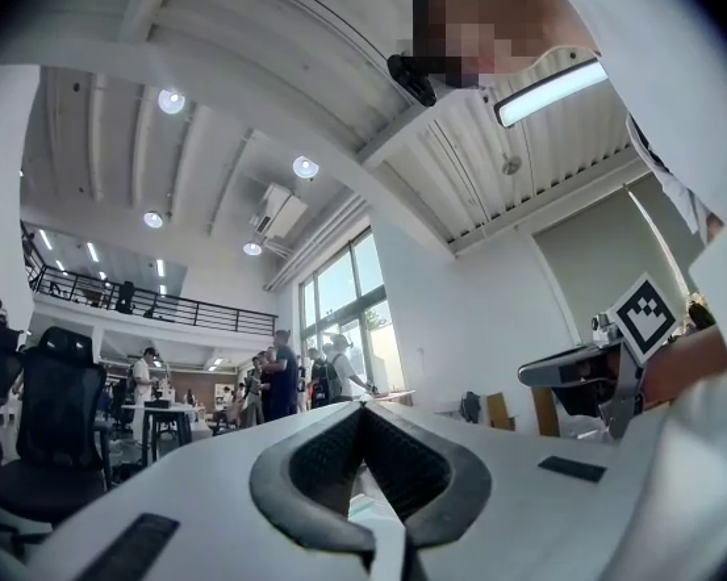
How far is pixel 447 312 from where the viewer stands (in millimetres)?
3261

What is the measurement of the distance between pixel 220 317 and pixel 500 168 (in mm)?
8034

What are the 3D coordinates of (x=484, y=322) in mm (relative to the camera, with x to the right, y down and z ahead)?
(1895, 481, 2791)

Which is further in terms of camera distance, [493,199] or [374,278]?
[374,278]

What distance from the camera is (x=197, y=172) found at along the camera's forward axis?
401.2 centimetres

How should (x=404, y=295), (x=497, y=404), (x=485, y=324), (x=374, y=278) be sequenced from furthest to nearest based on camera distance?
1. (x=374, y=278)
2. (x=404, y=295)
3. (x=485, y=324)
4. (x=497, y=404)

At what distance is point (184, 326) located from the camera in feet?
15.687

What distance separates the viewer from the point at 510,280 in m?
2.688

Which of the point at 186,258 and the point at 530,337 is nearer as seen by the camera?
the point at 530,337

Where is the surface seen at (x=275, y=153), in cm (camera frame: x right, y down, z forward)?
(-202.1, -323.6, 393.4)

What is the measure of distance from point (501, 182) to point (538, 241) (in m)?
1.153

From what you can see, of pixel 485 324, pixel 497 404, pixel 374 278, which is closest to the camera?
pixel 497 404

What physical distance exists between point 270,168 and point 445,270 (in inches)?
185.65

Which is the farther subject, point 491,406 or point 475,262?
point 475,262

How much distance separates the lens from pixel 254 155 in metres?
3.903

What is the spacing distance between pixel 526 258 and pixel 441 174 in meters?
1.877

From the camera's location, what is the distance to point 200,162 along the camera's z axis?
379.1cm

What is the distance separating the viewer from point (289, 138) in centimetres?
128.4

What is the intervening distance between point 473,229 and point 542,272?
129.2 centimetres

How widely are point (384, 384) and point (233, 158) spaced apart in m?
6.594

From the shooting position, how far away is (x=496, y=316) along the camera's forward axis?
2696 millimetres

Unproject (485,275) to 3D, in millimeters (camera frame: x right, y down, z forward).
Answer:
(2016, -275, 2981)

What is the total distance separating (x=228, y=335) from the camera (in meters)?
5.770
